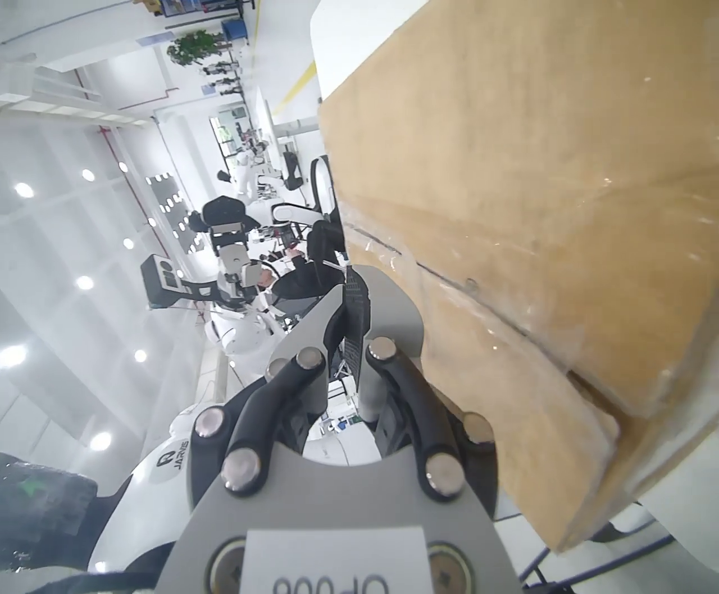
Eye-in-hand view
For this photo, is the spot at x=263, y=334 or the spot at x=282, y=457 closer to the camera?
(a) the spot at x=282, y=457 (b) the spot at x=263, y=334
-> (a)
Does the spot at x=153, y=91 sit beyond the 38 feet mark from the camera?
(a) No (b) Yes
-> (a)
How far from the camera would you say the spot at x=291, y=178 is?
(a) 29.3 feet (b) 13.8 feet
-> (b)
How far back from the lens is the spot at x=446, y=30?
(a) 1.3 feet (b) 0.6 feet (c) 0.3 feet (d) 0.1 feet
-> (c)
Relative to the camera, is the spot at x=160, y=211 nearer than the spot at x=223, y=55?
(a) No (b) Yes
-> (a)
how far is it the spot at x=223, y=55 to the spot at x=282, y=457
(a) 50.1 feet (b) 23.1 feet
-> (b)
